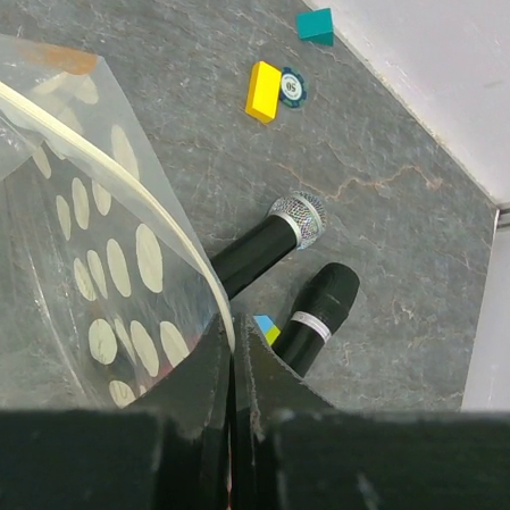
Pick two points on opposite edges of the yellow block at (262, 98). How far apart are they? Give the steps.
Physical size ≈ 5.4 cm
Edges: (259, 120), (268, 64)
Size in pixels = √((268 − 259)² + (120 − 64)²) = 57 px
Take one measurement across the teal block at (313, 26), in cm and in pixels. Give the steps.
Physical size ≈ 3.6 cm
Edges: (297, 26), (333, 26)
Size in pixels = 333 − 297 = 36 px
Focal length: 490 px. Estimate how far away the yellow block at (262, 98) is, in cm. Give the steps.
Depth = focal length × physical size ÷ size in pixels = 490 × 5.4 ÷ 57 = 46.4 cm
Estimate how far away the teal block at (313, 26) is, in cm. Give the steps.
Depth = focal length × physical size ÷ size in pixels = 490 × 3.6 ÷ 36 = 49.0 cm
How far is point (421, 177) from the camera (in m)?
0.58
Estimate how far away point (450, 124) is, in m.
0.61
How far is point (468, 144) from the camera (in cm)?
62.5
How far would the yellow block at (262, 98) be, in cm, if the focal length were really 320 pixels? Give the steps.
Depth = focal length × physical size ÷ size in pixels = 320 × 5.4 ÷ 57 = 30.3 cm
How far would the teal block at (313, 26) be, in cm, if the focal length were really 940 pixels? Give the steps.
Depth = focal length × physical size ÷ size in pixels = 940 × 3.6 ÷ 36 = 94.0 cm
